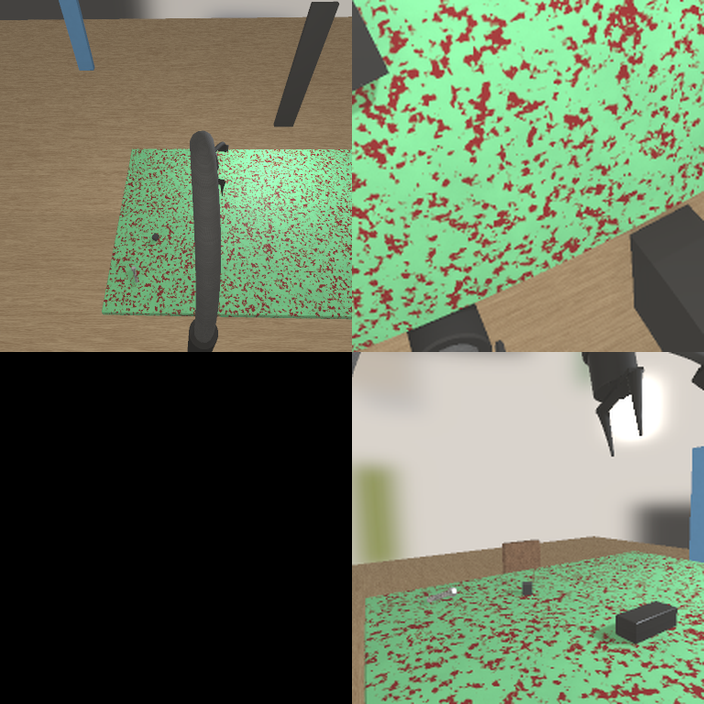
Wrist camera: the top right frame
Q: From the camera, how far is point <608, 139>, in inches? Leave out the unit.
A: 17.8
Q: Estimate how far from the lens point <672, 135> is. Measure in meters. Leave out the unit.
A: 0.485
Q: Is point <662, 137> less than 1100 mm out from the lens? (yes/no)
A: Yes
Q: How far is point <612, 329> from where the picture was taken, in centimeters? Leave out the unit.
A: 208.0
